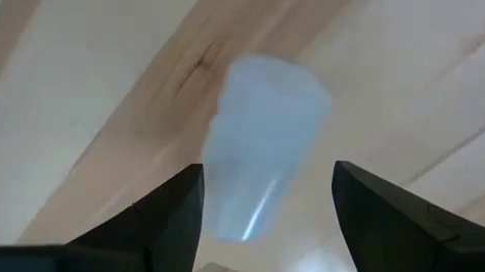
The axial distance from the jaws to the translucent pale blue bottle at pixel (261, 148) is 2.2 cm.
